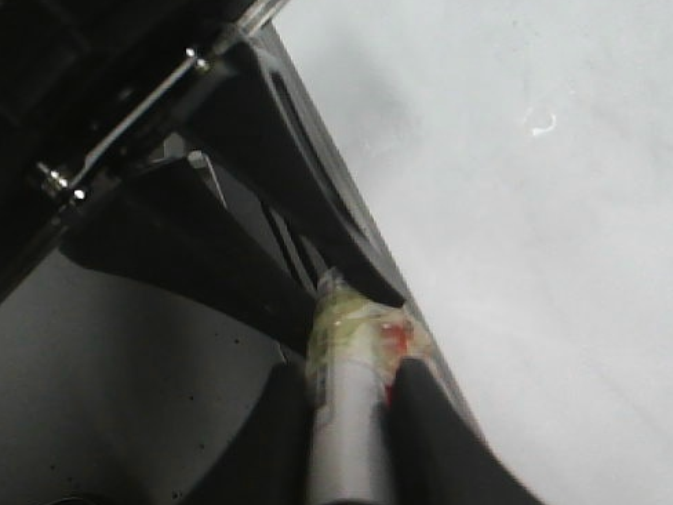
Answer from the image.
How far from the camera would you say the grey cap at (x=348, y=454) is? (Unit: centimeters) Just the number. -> 8.8
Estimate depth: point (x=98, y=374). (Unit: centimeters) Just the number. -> 107.0
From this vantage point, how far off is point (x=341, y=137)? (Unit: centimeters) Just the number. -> 27.4
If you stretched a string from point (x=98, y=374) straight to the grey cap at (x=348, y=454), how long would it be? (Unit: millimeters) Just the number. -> 1062
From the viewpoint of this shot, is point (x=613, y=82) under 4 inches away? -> no
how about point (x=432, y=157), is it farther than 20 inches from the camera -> no
